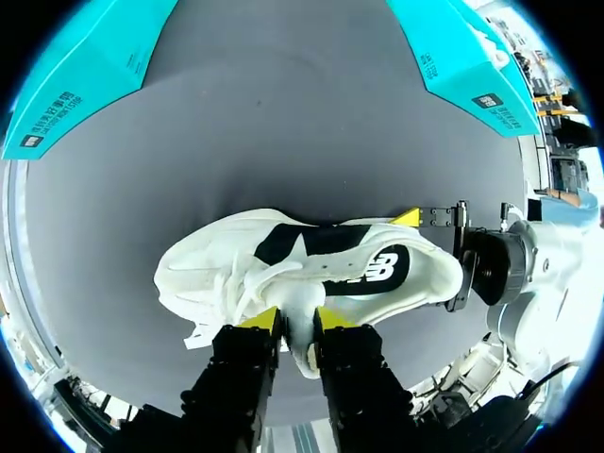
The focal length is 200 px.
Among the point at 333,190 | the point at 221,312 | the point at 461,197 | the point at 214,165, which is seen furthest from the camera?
the point at 461,197

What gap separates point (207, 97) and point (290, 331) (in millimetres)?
241

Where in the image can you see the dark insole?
(371, 271)

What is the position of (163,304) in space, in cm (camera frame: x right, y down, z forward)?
(-13.2, 7.1, 15.1)

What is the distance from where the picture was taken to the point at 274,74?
17.7 centimetres

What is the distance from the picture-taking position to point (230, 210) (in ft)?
0.651

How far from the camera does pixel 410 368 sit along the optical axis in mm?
315

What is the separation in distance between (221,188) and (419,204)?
251mm

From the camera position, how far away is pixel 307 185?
0.208 m

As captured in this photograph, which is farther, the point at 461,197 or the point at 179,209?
the point at 461,197

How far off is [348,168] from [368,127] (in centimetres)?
6.1

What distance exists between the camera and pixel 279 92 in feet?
0.600

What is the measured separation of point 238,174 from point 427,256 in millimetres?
208

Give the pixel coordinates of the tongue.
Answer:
[298, 306]

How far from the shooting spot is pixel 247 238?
0.163 metres

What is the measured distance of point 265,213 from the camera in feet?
0.636

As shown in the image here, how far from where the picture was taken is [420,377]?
342 millimetres

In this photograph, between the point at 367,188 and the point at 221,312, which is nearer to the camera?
the point at 221,312

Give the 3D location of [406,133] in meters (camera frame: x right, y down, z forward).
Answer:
(0.143, -0.131, 0.217)
